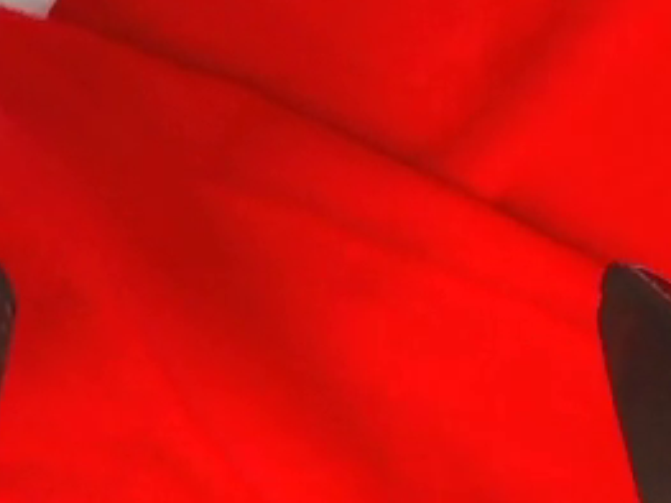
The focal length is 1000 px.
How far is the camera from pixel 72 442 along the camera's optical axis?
225mm

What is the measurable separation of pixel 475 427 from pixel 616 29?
101mm

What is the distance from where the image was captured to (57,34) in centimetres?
19.6

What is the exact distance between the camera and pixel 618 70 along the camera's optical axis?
0.230 meters

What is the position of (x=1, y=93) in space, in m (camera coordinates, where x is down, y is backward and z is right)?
(-0.032, -0.197, -0.067)

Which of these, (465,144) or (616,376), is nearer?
(616,376)

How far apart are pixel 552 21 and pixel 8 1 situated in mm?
117

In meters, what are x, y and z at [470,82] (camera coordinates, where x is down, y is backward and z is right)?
(-0.038, -0.222, 0.030)

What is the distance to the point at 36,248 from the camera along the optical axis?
0.210m

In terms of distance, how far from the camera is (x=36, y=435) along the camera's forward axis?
0.730 feet

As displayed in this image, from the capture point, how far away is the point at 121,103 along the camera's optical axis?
0.669 feet

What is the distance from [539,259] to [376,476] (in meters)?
0.065

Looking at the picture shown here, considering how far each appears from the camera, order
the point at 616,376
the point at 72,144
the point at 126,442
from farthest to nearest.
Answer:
the point at 126,442
the point at 72,144
the point at 616,376

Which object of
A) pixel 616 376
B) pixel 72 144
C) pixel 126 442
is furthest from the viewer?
pixel 126 442

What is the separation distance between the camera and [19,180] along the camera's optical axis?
204mm

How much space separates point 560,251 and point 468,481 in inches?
2.44

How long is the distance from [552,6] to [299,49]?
58mm

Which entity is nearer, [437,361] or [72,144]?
[72,144]

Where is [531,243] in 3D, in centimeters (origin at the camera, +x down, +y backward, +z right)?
(-0.2, -23.7, 4.6)

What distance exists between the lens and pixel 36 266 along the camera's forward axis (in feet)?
0.693

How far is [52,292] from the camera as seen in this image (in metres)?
0.214

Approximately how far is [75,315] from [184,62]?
0.059 meters
